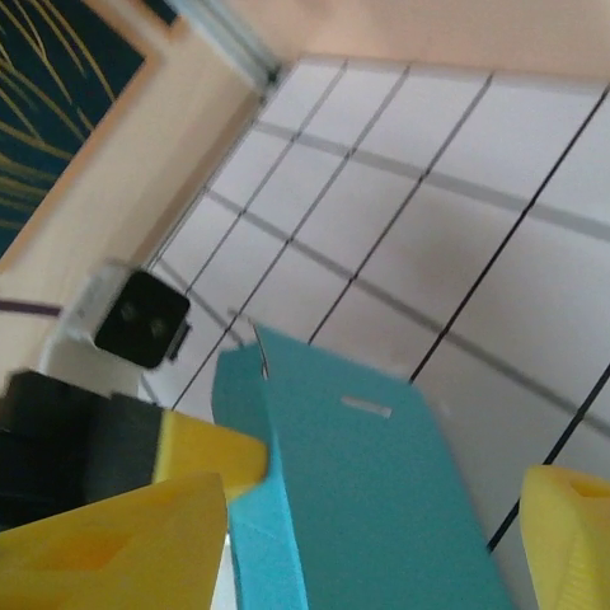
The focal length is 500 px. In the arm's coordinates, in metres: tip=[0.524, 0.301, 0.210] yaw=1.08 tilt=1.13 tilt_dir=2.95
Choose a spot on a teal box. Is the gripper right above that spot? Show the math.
Teal box: at (357, 520)
Going straight down, the gripper lands at: (590, 576)
Error right in the picture: about -0.059 m
Error up in the picture: about 0.015 m
Picture right, in the arm's axes = (cos(yaw), sin(yaw)) = (cos(1.08), sin(1.08)) = (0.471, 0.882)
Picture up, in the arm's axes = (-sin(yaw), cos(yaw)) = (-0.882, 0.471)
Move = error right * picture right + error up * picture up = -0.059 * (0.471, 0.882) + 0.015 * (-0.882, 0.471) = (-0.041, -0.045) m
Goal = tip + move = (0.524, 0.301) + (-0.041, -0.045) = (0.483, 0.256) m
Length of the move = sqrt((-0.041)^2 + (-0.045)^2) = 0.061 m
Lined up (within 0.02 m)? 0.061 >= 0.02, so no
